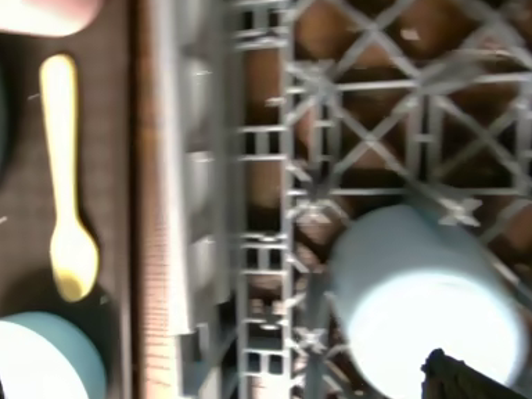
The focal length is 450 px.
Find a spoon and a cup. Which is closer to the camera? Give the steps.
Spoon: pixel (64, 165), depth ≈ 29.5 cm
Cup: pixel (430, 302), depth ≈ 15.6 cm
Compare the depths: 15.6 < 29.5
Closer: cup
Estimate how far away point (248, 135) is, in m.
0.258
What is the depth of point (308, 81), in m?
0.236
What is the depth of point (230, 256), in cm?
24.7
